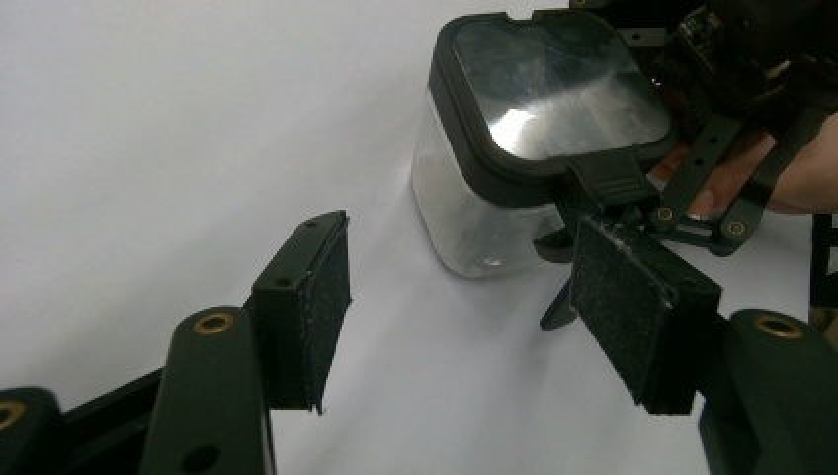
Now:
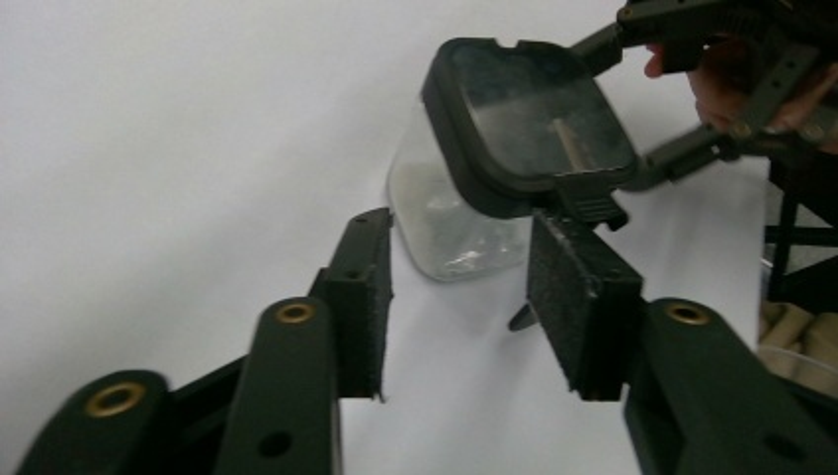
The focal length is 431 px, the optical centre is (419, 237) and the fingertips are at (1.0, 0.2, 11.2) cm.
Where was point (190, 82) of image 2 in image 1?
[201, 80]
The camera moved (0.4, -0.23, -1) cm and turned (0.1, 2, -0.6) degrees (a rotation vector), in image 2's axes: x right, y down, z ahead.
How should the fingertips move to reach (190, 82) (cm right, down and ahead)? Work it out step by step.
Same point in image 1: (201, 80)
Lens distortion: small
With the camera's turn undone = (201, 80) rotated by (-0.1, -2, 0.6) degrees = (184, 76)
Parallax in x = 184 - 190 = -6 px, too small to triangulate
Estimated depth: about 22.9 cm
Right of the camera: about -12.3 cm
Down from the camera: about -8.4 cm
Offset = (right, down, depth) - fingertips = (-12.3, -8.4, 22.9) - (1.0, 0.2, 11.2) = (-13.3, -8.6, 11.7) cm
Would closing now pinch that exact spot? no
